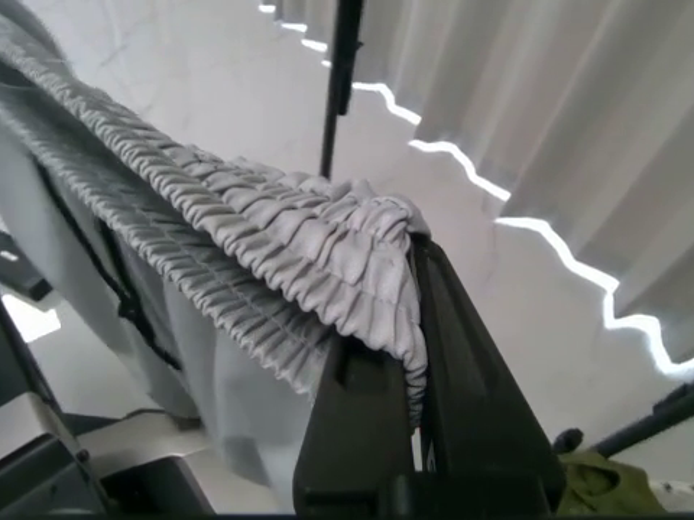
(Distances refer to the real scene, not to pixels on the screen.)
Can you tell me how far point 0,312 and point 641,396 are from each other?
1.30 metres

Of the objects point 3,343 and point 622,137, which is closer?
point 3,343

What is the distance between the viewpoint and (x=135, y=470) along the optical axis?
647 millimetres

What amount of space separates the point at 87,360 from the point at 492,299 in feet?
3.25

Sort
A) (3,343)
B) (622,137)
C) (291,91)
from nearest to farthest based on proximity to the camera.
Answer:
(3,343) → (622,137) → (291,91)

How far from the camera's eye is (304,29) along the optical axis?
76.05 inches

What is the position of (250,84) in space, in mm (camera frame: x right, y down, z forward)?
(-356, -651, 1737)

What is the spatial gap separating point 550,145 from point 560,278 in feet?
1.24

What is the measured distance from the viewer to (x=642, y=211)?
115.1 centimetres

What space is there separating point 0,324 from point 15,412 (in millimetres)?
105

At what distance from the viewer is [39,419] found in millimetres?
442

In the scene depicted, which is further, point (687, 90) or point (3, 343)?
point (687, 90)

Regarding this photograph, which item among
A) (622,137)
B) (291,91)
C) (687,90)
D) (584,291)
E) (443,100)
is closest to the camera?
(687,90)

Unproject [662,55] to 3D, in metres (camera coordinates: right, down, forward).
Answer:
(0.684, -0.443, 0.984)

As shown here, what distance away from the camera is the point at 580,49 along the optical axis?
1.12 metres

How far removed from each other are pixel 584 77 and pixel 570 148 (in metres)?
0.19

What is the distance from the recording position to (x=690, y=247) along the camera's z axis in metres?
1.06

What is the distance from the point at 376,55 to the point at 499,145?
0.58 meters

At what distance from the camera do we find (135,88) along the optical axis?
1.68 metres

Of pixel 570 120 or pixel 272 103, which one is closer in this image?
pixel 570 120

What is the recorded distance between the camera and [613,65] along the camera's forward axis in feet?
3.50

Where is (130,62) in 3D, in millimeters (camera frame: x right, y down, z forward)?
(-814, -744, 1769)

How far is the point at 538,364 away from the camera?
115.5 centimetres
